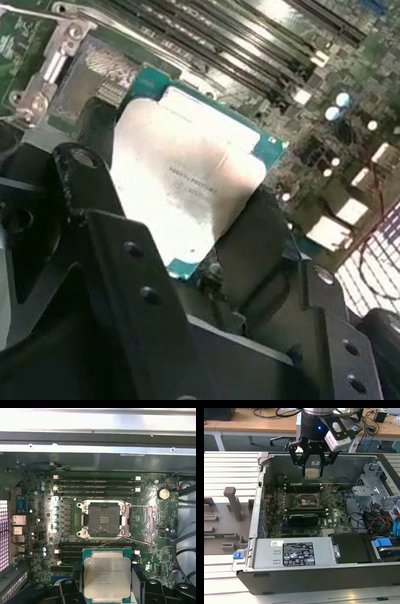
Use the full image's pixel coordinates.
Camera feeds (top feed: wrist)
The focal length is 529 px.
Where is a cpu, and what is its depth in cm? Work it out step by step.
Pixel: (186, 181)
Opposite edges: (115, 127), (236, 215)
Size in pixels = √((236 - 115)² + (215 - 127)²) = 150 px
True size ≈ 4.2 cm
Distance = focal length · true size / size in pixels = 529 · 4.2 / 150 = 14.8 cm
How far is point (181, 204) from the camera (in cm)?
14.6
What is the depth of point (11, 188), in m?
0.10
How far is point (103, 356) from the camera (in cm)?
7.3
